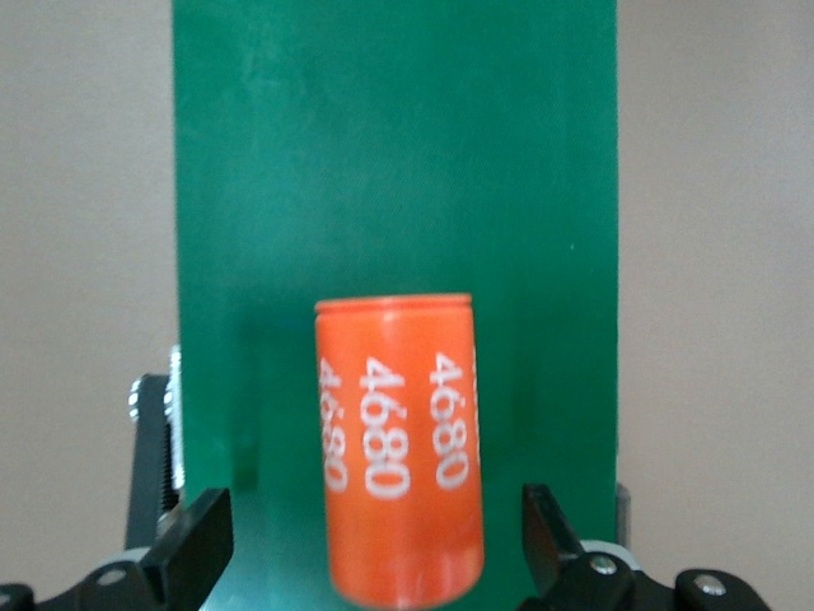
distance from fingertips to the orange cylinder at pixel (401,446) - 4.9cm
